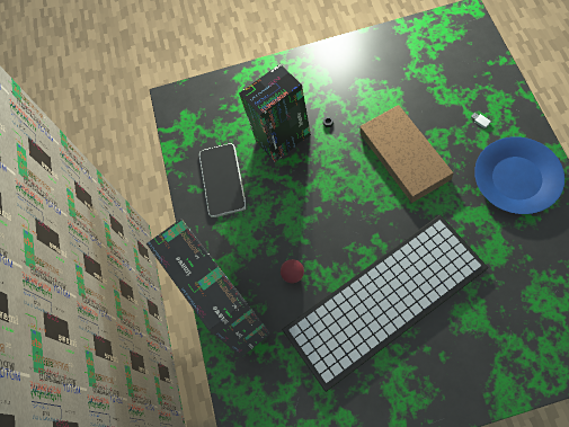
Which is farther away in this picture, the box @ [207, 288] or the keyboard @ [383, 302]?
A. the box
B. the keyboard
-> B
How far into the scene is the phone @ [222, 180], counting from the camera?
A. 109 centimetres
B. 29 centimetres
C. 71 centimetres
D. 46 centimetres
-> A
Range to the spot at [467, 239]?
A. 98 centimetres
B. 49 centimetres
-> A
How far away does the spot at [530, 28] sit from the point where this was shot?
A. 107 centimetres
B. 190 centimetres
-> B
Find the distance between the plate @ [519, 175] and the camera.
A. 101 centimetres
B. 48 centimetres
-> A
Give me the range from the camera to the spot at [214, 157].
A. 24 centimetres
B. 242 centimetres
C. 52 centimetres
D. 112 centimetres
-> D
